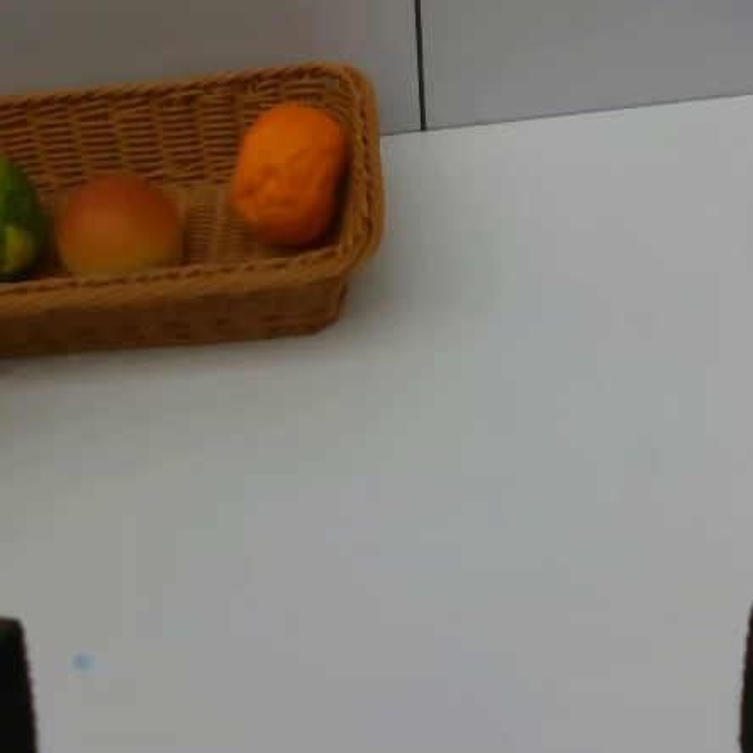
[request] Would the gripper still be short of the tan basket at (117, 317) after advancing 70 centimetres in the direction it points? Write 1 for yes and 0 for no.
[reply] 0
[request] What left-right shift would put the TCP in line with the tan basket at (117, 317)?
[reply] My estimate is 12.1 centimetres left.
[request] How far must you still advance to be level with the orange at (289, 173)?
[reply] Roughly 43.4 centimetres ahead of the tips.
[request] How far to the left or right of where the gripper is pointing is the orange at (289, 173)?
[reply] Probably 3.5 centimetres left.
